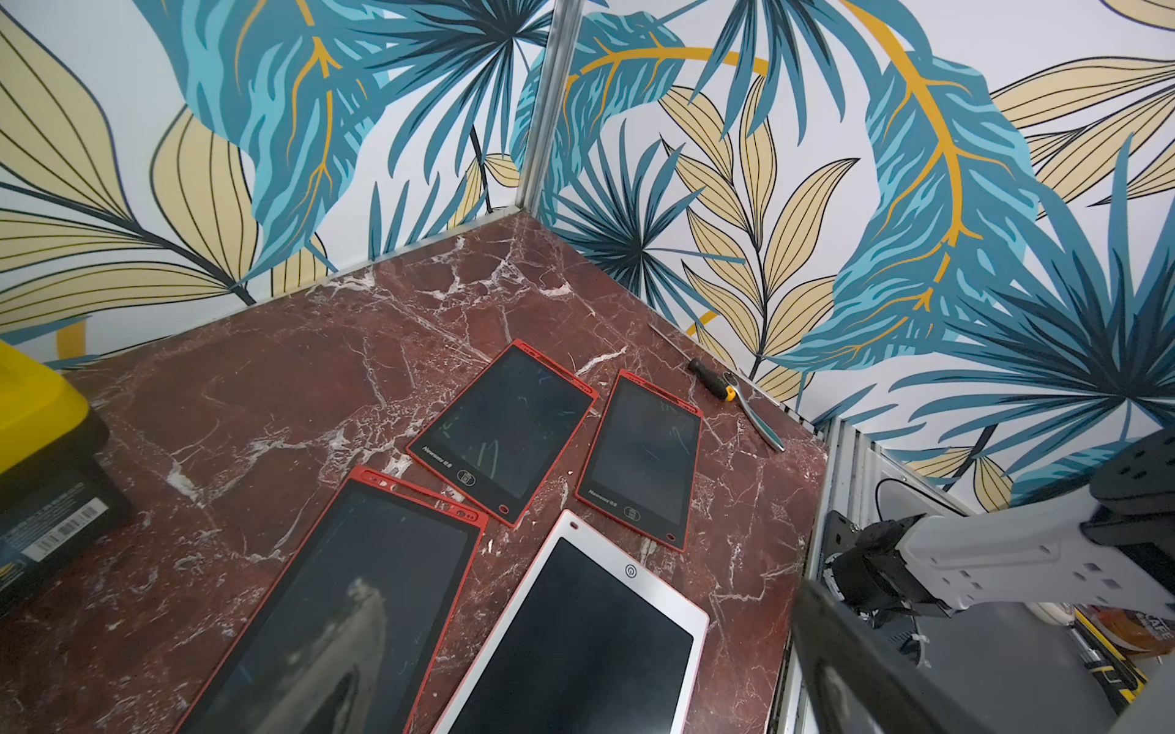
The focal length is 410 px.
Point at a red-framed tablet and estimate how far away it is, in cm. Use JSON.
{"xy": [332, 651], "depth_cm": 7.6}
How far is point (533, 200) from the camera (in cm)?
87.9
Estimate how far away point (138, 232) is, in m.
0.39
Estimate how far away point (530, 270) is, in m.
0.73
